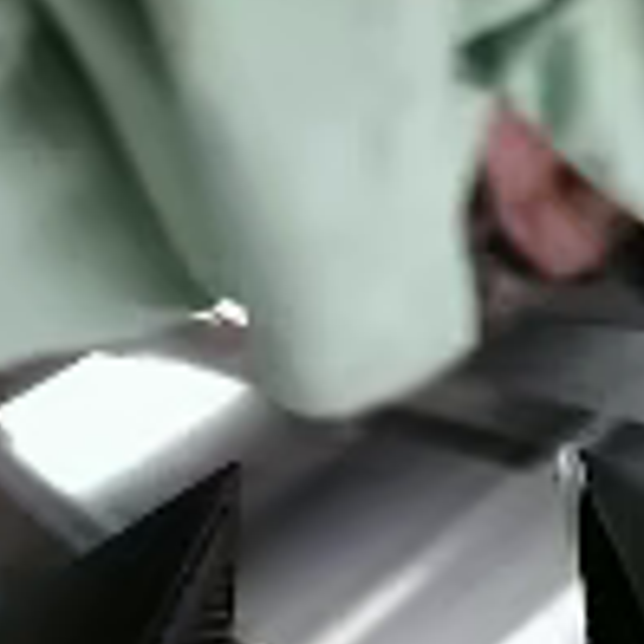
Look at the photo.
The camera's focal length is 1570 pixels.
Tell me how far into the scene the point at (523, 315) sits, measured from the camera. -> about 14.5 inches
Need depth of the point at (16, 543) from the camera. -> about 11.3 inches
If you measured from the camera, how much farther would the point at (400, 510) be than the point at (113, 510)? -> about 2.6 inches
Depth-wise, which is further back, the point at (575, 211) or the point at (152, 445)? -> the point at (575, 211)
